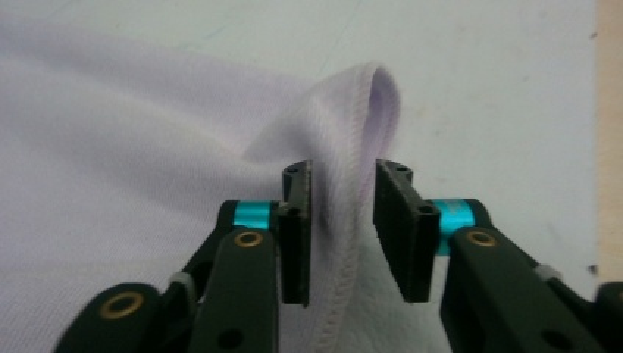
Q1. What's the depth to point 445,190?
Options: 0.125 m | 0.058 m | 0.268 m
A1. 0.125 m

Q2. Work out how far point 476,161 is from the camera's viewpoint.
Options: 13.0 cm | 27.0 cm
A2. 13.0 cm

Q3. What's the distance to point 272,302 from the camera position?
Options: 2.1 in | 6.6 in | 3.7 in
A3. 2.1 in

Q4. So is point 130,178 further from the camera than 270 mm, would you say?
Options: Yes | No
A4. No

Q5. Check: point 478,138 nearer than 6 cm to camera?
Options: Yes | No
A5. No

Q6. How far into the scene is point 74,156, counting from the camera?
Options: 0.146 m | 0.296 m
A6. 0.146 m

